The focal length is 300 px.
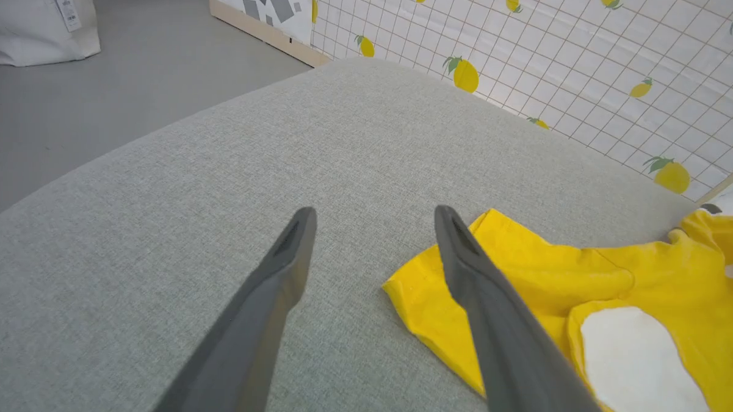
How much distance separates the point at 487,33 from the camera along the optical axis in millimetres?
752

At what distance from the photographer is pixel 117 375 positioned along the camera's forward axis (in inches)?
5.11

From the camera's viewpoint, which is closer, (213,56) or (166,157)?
(166,157)

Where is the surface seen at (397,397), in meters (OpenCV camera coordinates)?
(0.015, 0.091, 0.144)

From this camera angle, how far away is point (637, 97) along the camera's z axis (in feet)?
2.196

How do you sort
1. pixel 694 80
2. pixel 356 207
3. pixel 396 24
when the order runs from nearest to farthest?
1. pixel 356 207
2. pixel 694 80
3. pixel 396 24

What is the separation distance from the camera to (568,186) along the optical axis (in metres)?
0.279

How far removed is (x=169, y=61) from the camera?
3.193ft

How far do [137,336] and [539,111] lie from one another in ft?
3.058

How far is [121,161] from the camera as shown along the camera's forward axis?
0.217m

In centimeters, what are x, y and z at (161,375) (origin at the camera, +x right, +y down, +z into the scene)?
(-9.2, 7.7, 13.2)

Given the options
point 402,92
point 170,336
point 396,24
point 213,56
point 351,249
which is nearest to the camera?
point 170,336

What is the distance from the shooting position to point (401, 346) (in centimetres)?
15.7

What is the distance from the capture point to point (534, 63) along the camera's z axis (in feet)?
2.426

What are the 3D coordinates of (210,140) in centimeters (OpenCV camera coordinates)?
(-12.8, -5.4, 24.0)

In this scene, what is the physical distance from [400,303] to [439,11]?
34.11 inches

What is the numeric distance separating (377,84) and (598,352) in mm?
321

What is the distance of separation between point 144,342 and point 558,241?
10.53 inches

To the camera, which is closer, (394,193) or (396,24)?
(394,193)

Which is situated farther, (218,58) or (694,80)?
(218,58)

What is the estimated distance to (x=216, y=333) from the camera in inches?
2.56

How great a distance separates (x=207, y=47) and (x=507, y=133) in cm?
119.0

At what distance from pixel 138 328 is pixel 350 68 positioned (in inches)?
14.17
